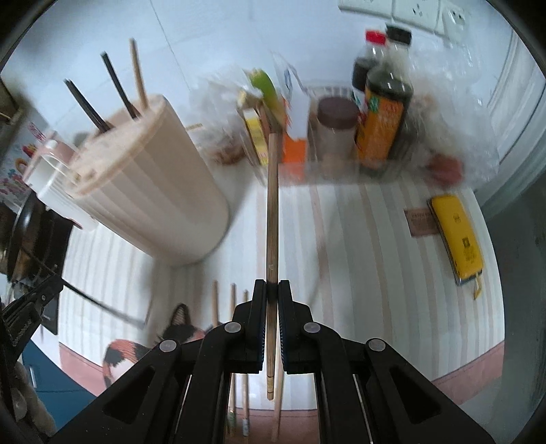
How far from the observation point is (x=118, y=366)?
0.218 meters

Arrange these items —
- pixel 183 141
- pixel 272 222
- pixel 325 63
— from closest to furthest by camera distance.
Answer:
1. pixel 272 222
2. pixel 183 141
3. pixel 325 63

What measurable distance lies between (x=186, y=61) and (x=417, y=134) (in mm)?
394

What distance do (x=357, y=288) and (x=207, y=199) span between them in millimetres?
228

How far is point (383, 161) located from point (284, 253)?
0.693 feet

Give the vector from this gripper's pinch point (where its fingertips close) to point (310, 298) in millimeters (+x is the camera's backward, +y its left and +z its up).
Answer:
(-133, -48, -49)

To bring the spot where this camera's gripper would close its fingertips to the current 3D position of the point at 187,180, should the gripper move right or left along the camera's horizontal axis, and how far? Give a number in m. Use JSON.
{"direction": "left", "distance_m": 0.093}

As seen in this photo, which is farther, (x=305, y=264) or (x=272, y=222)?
(x=305, y=264)

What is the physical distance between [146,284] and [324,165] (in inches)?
12.63

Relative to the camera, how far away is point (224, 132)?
0.367 meters

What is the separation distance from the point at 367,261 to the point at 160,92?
460mm

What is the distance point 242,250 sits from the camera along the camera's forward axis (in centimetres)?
29.4

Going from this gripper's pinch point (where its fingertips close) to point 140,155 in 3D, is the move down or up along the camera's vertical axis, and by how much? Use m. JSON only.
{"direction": "up", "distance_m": 0.099}

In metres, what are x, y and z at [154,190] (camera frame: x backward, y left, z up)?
(-0.169, 0.109, 0.039)

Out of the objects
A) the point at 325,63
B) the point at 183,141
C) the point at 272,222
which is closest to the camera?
the point at 272,222

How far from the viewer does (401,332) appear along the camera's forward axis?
0.222 m

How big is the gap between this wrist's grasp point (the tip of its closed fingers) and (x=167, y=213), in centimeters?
14.3

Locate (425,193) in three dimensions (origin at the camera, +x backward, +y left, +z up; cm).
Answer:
(-30.2, -27.6, 7.1)

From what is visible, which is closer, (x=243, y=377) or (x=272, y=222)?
(x=272, y=222)

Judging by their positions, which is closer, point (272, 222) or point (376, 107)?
point (272, 222)

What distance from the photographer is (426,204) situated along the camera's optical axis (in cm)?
29.4

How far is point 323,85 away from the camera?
0.306 meters

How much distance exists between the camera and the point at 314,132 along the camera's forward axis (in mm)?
259

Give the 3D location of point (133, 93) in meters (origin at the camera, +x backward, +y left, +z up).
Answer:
(-0.240, 0.238, 0.237)

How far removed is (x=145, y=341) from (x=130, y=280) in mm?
102

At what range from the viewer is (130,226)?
0.587 feet

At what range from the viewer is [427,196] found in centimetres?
30.0
